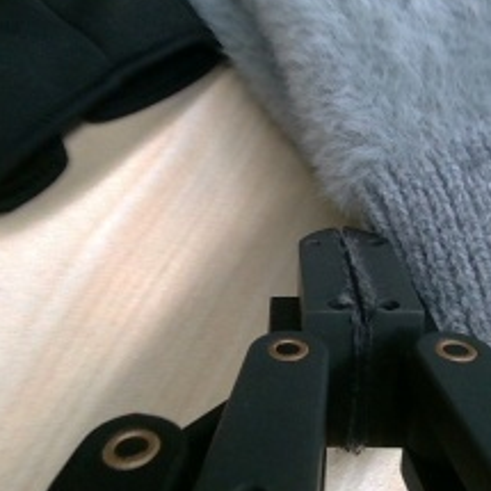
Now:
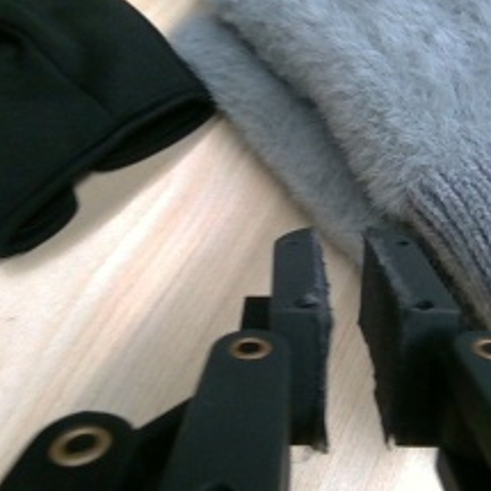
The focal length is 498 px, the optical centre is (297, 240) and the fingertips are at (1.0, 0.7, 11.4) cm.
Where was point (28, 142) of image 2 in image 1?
[9, 84]
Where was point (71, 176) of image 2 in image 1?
[61, 126]
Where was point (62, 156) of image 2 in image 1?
[50, 101]
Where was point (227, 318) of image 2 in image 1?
[238, 290]
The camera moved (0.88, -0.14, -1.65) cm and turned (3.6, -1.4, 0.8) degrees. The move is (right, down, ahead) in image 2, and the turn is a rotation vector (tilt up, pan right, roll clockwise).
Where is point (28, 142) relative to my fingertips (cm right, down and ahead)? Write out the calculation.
Same point in image 1: (9, 84)
Lens distortion: small
Without the rotation = (9, 84) rotated by (-3.6, 1.4, -0.8) degrees = (28, 123)
Parallax in y = 123 - 142 = -19 px
Pixels from centre = 123 - 240 = -117 px
Depth = (focal length * move down - pixels from centre * move ahead) / parallax = (498 * (-0.14) - (-117) * (-1.65)) / (-19) = (-69.72 - 193.05) / (-19) = -262.77 / (-19) = 13.8 cm
Right of the camera = (x - centre x) * depth / focal length = (28 - 297) * 13.8 / 498 = -7.5 cm
Down from the camera = (y - centre y) * depth / focal length = (142 - 240) * 13.8 / 498 = -2.7 cm
Offset = (right, down, depth) - fingertips = (-7.5, -2.7, 13.8) - (1.0, 0.7, 11.4) = (-8.5, -3.4, 2.4) cm
Is that point where the fingertips would close? no
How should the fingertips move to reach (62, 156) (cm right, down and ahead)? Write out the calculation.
Same point in image 1: (50, 101)
Lens distortion: small
Without the rotation = (50, 101) rotated by (-3.6, 1.4, -0.8) degrees = (67, 139)
Parallax in y = 139 - 156 = -17 px
Pixels from centre = 139 - 240 = -101 px
Depth = (focal length * move down - pixels from centre * move ahead) / parallax = (498 * (-0.14) - (-101) * (-1.65)) / (-17) = (-69.72 - 166.65) / (-17) = -236.37 / (-17) = 13.9 cm
Right of the camera = (x - centre x) * depth / focal length = (62 - 297) * 13.9 / 498 = -6.6 cm
Down from the camera = (y - centre y) * depth / focal length = (156 - 240) * 13.9 / 498 = -2.3 cm
Offset = (right, down, depth) - fingertips = (-6.6, -2.3, 13.9) - (1.0, 0.7, 11.4) = (-7.6, -3.0, 2.5) cm
Is that point where the fingertips would close? no
